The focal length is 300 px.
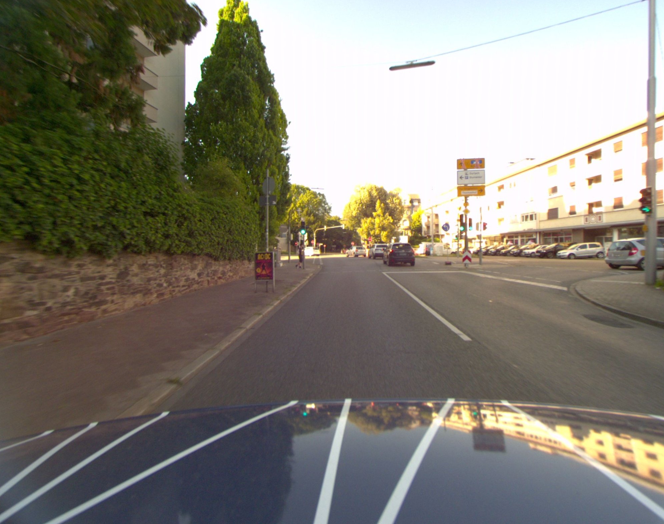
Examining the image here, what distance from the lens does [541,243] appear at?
39.3 meters

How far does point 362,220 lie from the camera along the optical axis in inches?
2829

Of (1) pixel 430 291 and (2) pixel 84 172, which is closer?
(2) pixel 84 172

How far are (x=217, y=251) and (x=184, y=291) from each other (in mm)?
1911

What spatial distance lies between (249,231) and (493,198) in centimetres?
4991

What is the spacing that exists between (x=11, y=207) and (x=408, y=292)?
9.07 m

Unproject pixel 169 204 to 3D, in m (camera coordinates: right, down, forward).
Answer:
(-3.99, -1.45, 7.73)

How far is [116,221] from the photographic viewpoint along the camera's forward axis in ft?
19.9

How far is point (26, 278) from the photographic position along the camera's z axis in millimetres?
4868

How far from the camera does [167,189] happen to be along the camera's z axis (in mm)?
7821

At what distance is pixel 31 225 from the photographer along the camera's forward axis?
459 centimetres

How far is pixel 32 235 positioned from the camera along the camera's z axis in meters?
4.65

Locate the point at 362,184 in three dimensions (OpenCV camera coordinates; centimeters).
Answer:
(798, -1925, 7392)

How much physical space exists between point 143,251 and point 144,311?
1.44 meters

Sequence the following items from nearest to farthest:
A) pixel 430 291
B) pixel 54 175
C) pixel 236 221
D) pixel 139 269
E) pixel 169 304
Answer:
1. pixel 54 175
2. pixel 139 269
3. pixel 169 304
4. pixel 430 291
5. pixel 236 221

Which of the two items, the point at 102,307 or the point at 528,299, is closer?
the point at 102,307

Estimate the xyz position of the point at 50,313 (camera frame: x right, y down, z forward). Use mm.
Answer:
(-4541, 825, 5269)

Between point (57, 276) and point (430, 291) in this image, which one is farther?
point (430, 291)

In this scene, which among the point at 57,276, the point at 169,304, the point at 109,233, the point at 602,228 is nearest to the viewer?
the point at 57,276

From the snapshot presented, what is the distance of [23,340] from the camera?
4869 millimetres

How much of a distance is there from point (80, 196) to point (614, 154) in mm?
41425

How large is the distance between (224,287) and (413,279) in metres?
8.00

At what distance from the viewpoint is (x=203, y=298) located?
9.19 metres
